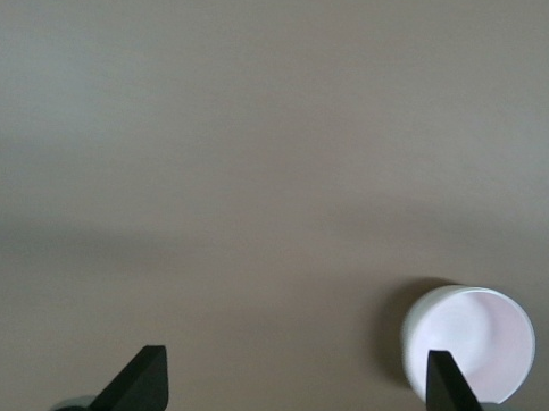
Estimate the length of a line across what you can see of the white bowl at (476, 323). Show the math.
Real size ≈ 12.5 cm
Edge pixels: (402, 340), (534, 346)
Apparent size = √((534 - 402)² + (346 - 340)²) = 132 px
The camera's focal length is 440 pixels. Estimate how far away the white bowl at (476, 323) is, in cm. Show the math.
Depth = focal length × real size / apparent size = 440 × 12.5 / 132 = 41.7 cm
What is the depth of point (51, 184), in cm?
37.1
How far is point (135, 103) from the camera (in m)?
0.373
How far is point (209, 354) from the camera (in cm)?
40.6
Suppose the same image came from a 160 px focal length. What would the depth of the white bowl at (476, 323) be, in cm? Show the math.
Depth = focal length × real size / apparent size = 160 × 12.5 / 132 = 15.2 cm
